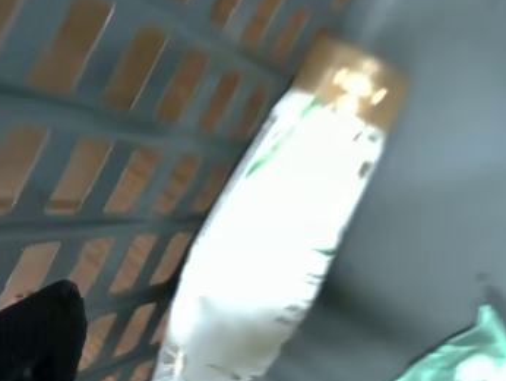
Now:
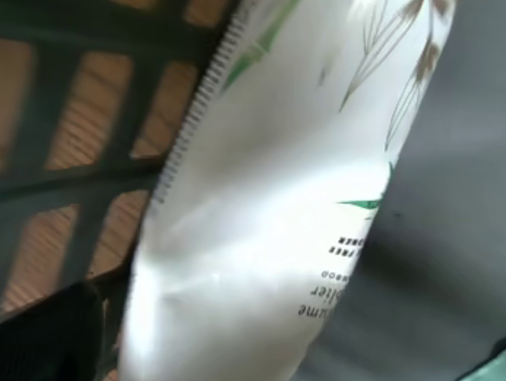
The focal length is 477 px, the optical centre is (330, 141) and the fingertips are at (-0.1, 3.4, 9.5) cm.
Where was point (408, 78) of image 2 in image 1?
[354, 178]
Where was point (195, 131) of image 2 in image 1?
[227, 195]
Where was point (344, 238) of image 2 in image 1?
[311, 273]
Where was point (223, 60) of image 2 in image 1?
[246, 161]
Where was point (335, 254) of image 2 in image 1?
[306, 283]
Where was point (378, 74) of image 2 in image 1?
[335, 174]
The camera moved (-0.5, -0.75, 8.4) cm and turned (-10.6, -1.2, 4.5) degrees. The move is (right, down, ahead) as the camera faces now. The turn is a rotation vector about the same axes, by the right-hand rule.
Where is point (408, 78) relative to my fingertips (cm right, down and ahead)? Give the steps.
In image 1: (354, 178)
Lens distortion: small
Without the rotation = (354, 178) rotated by (10.6, 1.2, -4.5) degrees = (363, 87)
Parallax in x = 363 - 408 = -45 px
Pixels from centre = 363 - 330 = 33 px
Depth = (focal length * move right - pixels from centre * move ahead) / parallax = (477 * (-0.5) - 33 * 8.4) / (-45) = (-238.5 - 277.2) / (-45) = -515.7 / (-45) = 11.5 cm
Right of the camera = (x - centre x) * depth / focal length = (408 - 330) * 11.5 / 477 = 1.9 cm
Down from the camera = (y - centre y) * depth / focal length = (78 - 141) * 11.5 / 477 = -1.5 cm
Offset = (right, down, depth) - fingertips = (1.9, -1.5, 11.5) - (-0.1, 3.4, 9.5) = (2.0, -4.9, 2.0) cm
Between the fingers? no
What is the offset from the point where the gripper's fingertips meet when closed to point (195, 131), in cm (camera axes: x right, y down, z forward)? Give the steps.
In image 1: (227, 195)
Lens distortion: small
Without the rotation = (227, 195) rotated by (10.6, 1.2, -4.5) degrees = (239, 114)
Parallax in x = 239 - 195 = 44 px
Pixels from centre = 239 - 330 = -91 px
Depth = (focal length * move right - pixels from centre * move ahead) / parallax = (477 * (-0.5) - (-91) * 8.4) / 44 = (-238.5 - (-764.4)) / 44 = 525.9 / 44 = 12.0 cm
Right of the camera = (x - centre x) * depth / focal length = (195 - 330) * 12.0 / 477 = -3.4 cm
Down from the camera = (y - centre y) * depth / focal length = (131 - 141) * 12.0 / 477 = -0.3 cm
Offset = (right, down, depth) - fingertips = (-3.4, -0.3, 12.0) - (-0.1, 3.4, 9.5) = (-3.3, -3.7, 2.5) cm
Between the fingers? no
